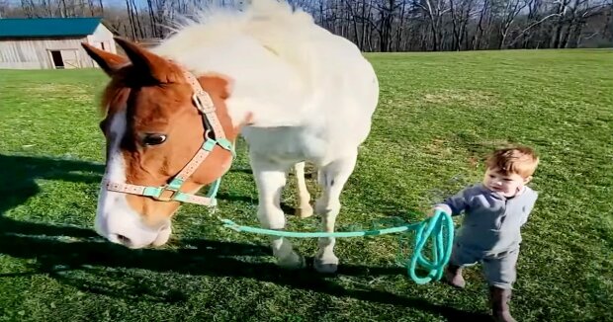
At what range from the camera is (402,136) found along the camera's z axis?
5.69 m

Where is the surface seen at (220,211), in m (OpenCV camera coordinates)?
(-0.71, 0.42, 3.44)

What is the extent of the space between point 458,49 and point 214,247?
44.7m

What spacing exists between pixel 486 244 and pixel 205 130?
57.7 inches

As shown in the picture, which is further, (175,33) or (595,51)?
(595,51)

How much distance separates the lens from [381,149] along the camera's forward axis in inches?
201

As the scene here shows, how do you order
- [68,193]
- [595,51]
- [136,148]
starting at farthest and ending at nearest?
[595,51] > [68,193] > [136,148]

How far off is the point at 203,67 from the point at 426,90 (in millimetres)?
9167

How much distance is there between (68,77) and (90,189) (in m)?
12.9

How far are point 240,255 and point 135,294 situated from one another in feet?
2.18

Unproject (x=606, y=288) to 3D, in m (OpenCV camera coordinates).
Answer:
(1.67, 0.71, 2.32)

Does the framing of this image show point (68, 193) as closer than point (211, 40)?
No

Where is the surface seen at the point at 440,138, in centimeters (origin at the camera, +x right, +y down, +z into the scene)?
(178, -30, 552)

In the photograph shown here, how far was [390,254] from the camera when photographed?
2.72 m

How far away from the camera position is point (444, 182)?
13.1ft

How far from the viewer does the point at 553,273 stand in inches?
97.1

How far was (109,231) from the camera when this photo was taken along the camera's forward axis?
1.34m

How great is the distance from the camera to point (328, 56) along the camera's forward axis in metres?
2.06

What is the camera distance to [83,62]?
27.4 meters

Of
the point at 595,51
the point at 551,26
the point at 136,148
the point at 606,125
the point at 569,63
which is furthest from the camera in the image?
the point at 551,26

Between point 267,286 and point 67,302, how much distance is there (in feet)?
3.54

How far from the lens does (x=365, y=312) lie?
2189 millimetres

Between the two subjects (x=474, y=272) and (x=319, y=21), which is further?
(x=319, y=21)
